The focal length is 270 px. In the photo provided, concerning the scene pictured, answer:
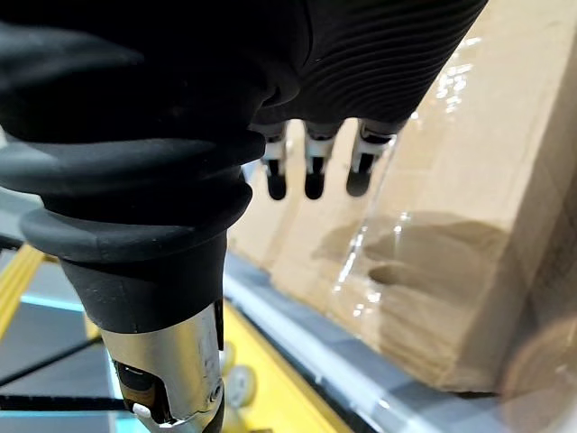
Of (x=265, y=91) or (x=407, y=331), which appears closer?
(x=265, y=91)

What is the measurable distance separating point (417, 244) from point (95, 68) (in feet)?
0.722

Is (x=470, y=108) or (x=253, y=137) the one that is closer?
(x=253, y=137)

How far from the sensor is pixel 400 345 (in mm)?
203

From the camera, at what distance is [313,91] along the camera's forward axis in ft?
0.280

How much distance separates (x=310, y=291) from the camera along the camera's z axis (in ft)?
0.937

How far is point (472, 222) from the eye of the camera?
187mm

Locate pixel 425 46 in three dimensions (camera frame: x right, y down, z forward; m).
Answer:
(0.036, -0.045, 0.068)

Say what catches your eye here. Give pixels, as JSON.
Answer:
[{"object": "film-wrapped cardboard box", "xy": [452, 226]}]

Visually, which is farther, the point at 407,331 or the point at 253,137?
the point at 407,331

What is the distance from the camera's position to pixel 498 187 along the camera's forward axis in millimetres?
182

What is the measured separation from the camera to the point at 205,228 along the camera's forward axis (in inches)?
2.39

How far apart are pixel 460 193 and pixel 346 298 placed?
0.406 feet

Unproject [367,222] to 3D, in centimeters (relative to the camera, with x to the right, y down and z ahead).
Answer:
(8.0, -0.5, 25.2)

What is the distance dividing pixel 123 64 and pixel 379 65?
63 mm

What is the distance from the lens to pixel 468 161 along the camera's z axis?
0.660 feet

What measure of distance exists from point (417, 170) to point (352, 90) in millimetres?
171

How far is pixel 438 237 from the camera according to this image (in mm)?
202
